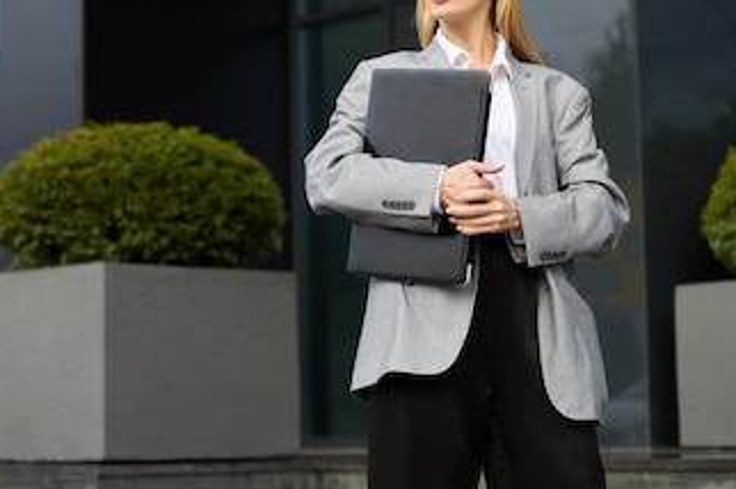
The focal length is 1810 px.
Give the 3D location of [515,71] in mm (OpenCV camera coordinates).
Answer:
(293, -344, 3622)

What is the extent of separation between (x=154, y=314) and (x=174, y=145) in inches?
25.7

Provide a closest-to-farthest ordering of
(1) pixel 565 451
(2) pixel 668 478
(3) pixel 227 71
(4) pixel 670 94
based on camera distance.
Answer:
(1) pixel 565 451 → (2) pixel 668 478 → (4) pixel 670 94 → (3) pixel 227 71

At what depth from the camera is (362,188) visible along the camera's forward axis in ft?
11.1

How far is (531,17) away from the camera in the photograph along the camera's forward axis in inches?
325

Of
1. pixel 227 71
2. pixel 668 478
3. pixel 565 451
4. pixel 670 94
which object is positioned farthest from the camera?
pixel 227 71

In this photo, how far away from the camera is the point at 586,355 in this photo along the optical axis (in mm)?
3406

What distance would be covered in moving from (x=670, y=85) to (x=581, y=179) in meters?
4.46

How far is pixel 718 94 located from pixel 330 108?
130 inches

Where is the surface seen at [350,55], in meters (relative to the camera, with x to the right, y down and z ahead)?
(-0.10, -1.12, 10.75)

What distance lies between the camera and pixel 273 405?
7034 millimetres

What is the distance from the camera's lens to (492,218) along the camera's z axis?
3.32 m

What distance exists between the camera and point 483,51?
3626 mm

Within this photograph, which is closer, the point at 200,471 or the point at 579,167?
the point at 579,167

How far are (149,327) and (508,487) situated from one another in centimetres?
337

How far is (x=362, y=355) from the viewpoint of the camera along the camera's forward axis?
347 cm

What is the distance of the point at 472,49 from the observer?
362cm

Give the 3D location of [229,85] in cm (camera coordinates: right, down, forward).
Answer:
(-81, -94, 1061)

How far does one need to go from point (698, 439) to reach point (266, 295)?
181 cm

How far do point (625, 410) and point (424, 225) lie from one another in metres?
4.56

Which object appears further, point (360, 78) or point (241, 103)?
point (241, 103)

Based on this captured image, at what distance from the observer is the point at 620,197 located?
141 inches

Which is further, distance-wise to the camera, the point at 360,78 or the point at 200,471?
the point at 200,471
